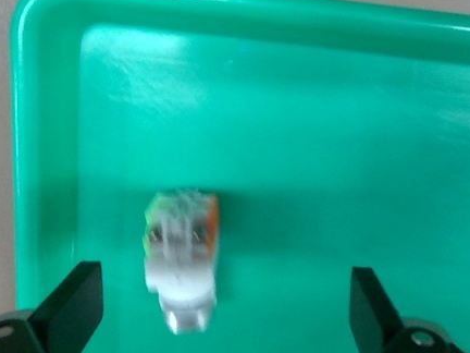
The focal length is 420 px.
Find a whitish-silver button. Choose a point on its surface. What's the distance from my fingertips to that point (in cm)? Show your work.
Where the fingertips would meet: pixel (227, 290), depth ≈ 16.4 cm
Whitish-silver button: pixel (183, 258), depth ≈ 18.5 cm
Ahead = object depth − fingertip depth = 18.5 − 16.4 = 2.1 cm
Right of the fingertips ≈ -2.0 cm
Down from the fingertips ≈ -0.6 cm
Total distance = √(ahead² + right² + down²) = √(2.1² + (-2.0)² + (-0.6)²) = 3.0 cm
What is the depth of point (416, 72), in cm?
20.2
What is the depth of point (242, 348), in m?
0.240
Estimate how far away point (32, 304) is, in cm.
20.7
